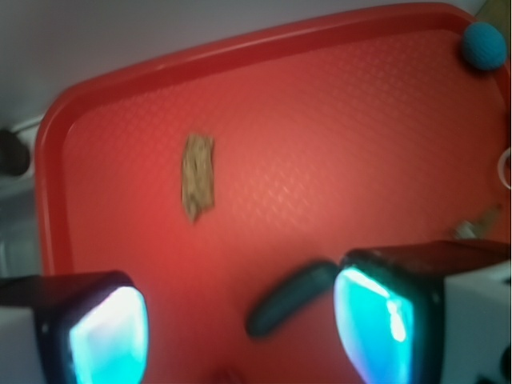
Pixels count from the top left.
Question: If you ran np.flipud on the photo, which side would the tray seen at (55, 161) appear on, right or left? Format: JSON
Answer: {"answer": "left"}

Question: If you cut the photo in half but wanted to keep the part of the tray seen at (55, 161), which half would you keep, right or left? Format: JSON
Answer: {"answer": "left"}

